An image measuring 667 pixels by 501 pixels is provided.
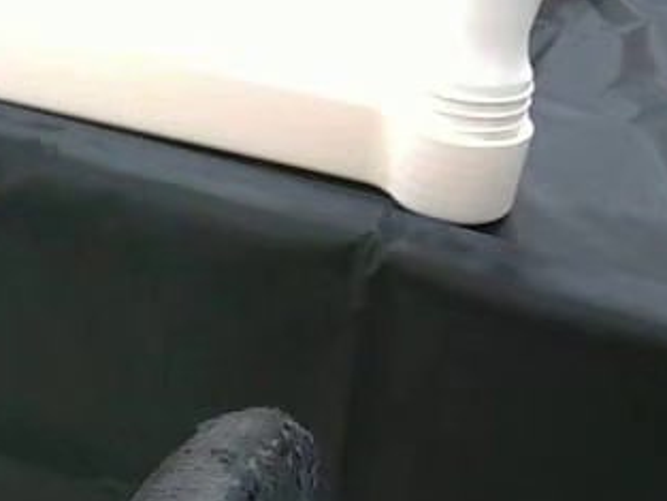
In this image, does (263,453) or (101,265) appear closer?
(263,453)

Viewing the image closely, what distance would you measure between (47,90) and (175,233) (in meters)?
0.101

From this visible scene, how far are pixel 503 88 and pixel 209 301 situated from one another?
0.490 feet

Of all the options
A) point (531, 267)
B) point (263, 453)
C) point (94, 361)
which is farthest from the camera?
point (94, 361)

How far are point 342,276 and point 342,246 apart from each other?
1.2cm

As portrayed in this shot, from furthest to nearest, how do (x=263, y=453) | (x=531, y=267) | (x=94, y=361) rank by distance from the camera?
(x=94, y=361)
(x=531, y=267)
(x=263, y=453)

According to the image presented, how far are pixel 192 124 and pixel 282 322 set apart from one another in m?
0.102

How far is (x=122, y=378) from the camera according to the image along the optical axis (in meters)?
0.410

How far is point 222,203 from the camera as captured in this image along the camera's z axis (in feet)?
1.189

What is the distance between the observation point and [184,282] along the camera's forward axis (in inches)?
14.77

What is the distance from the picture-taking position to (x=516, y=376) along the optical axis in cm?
32.5

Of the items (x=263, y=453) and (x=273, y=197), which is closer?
(x=263, y=453)

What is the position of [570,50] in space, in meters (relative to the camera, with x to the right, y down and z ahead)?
(0.151, -0.128, 0.556)

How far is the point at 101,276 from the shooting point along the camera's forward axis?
0.392 meters

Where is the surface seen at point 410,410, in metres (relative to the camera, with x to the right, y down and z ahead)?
(0.031, 0.065, 0.350)

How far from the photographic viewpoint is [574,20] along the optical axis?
0.617 meters

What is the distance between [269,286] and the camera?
35.8 cm

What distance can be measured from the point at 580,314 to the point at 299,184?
0.134 m

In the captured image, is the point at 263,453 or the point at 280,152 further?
the point at 280,152

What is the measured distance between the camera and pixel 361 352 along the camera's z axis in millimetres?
350

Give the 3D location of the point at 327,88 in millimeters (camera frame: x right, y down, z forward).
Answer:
(-2, -67, 380)

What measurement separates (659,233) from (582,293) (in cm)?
6.8

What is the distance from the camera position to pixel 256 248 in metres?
0.356
